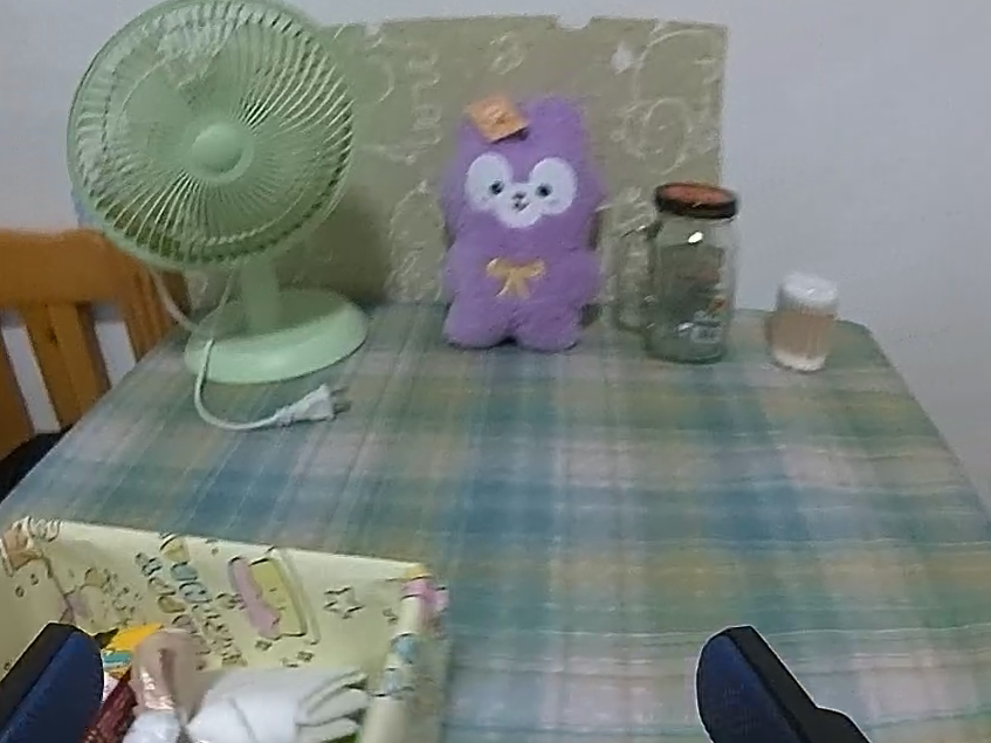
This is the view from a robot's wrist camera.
To reach the green fan, does the purple plush toy need to go left or right, judging by the image?
=> left
Is the purple plush toy too wide for the robot's fingers, which open to 3 in? True or false?
=> true
